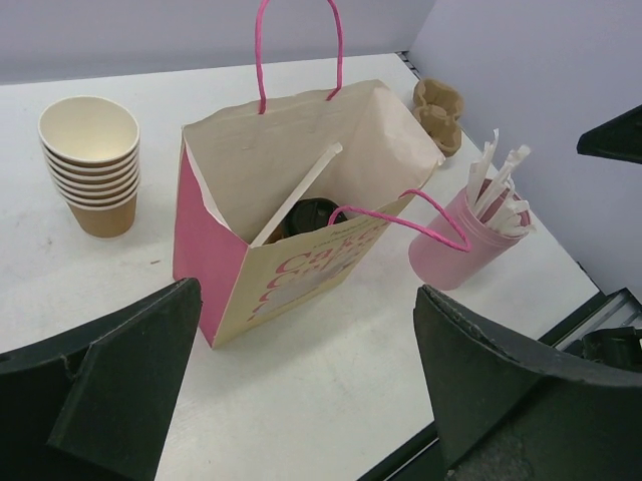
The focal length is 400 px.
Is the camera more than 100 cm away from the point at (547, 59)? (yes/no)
no

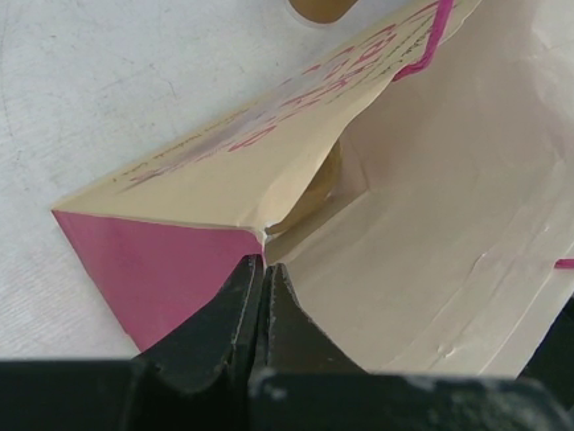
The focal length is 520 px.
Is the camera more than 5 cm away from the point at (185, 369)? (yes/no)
yes

